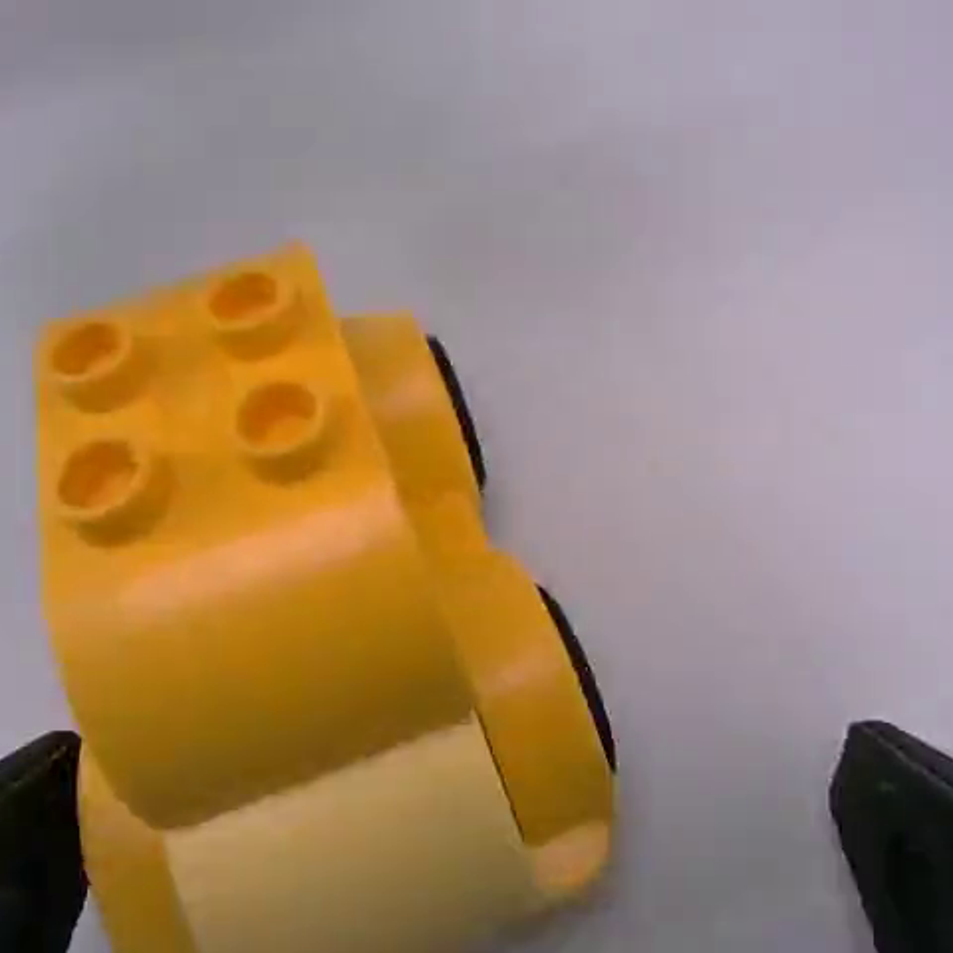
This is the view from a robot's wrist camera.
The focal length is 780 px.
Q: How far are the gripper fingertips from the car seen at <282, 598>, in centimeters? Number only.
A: 4.0
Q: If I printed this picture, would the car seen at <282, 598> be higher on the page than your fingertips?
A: yes
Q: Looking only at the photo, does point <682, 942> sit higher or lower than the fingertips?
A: lower
